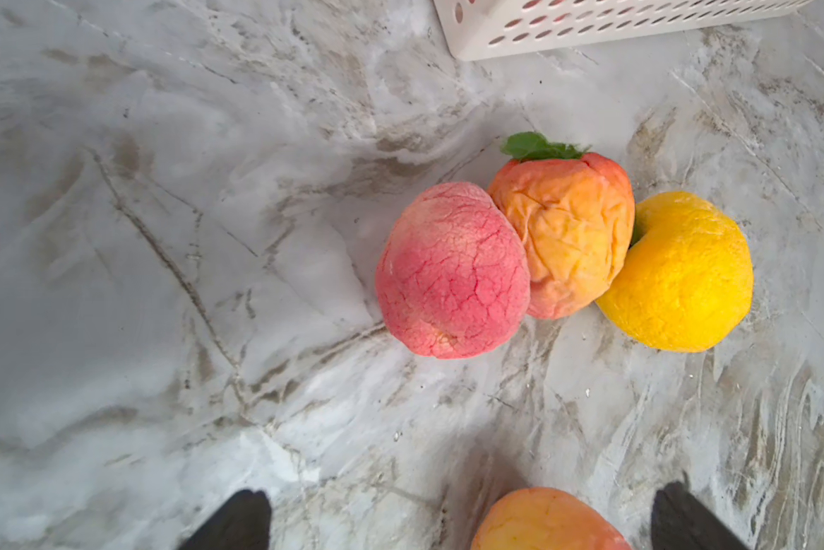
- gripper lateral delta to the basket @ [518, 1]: Right by 2 centimetres
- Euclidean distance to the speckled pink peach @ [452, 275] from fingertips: 8 centimetres
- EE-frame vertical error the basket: Up by 8 centimetres
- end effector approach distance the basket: 15 centimetres
